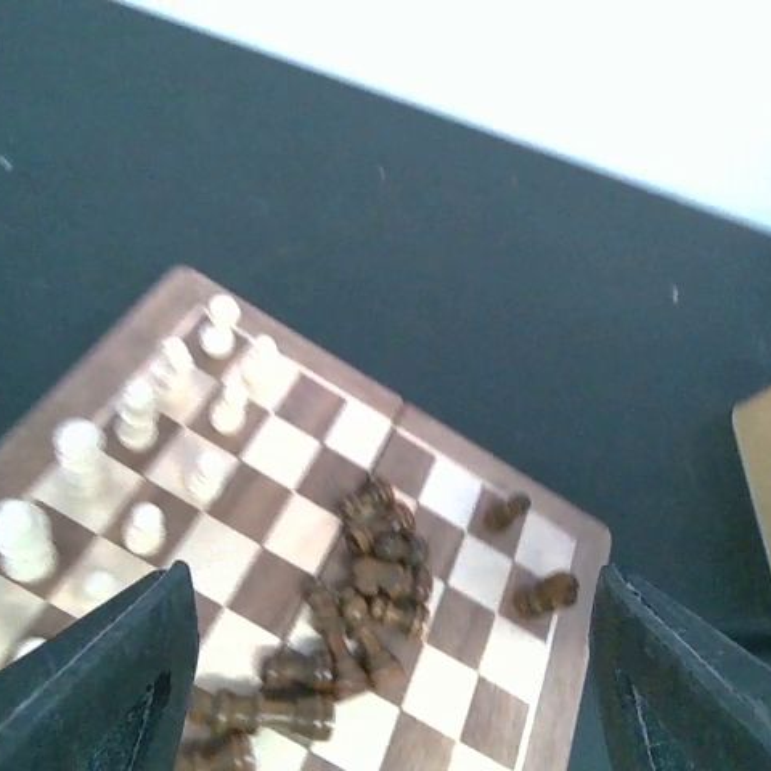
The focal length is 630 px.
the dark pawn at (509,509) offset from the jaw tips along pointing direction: 0.191 m
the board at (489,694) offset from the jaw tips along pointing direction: 0.128 m
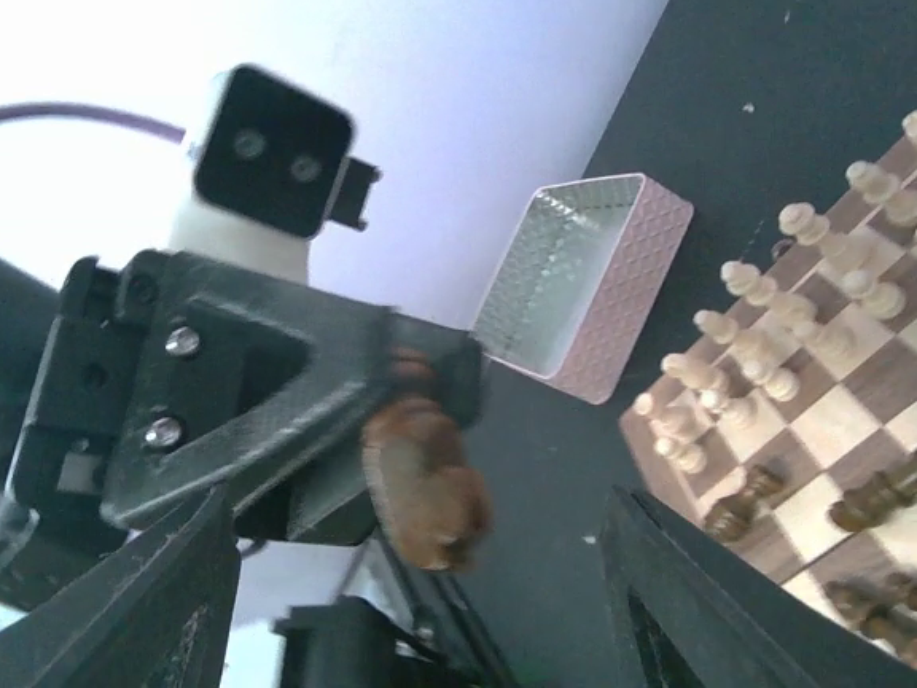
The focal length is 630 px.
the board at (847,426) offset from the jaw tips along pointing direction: 0.156 m
